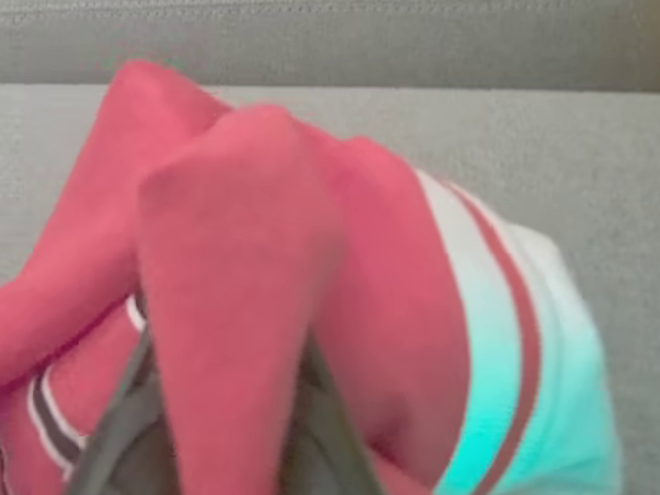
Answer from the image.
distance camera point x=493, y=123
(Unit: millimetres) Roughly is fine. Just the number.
294

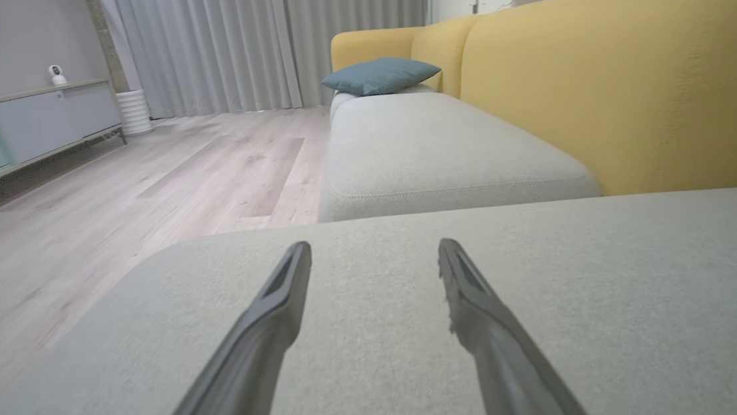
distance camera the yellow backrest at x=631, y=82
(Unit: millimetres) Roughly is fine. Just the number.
580

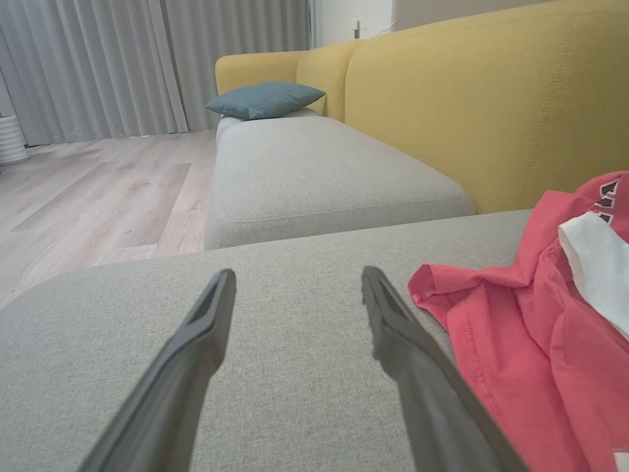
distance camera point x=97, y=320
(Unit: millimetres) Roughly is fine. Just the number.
297

